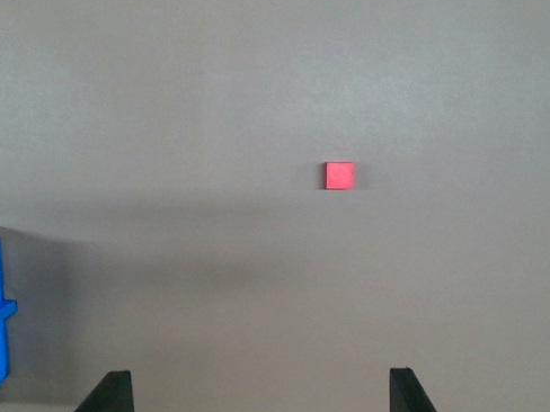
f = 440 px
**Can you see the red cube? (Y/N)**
Y.

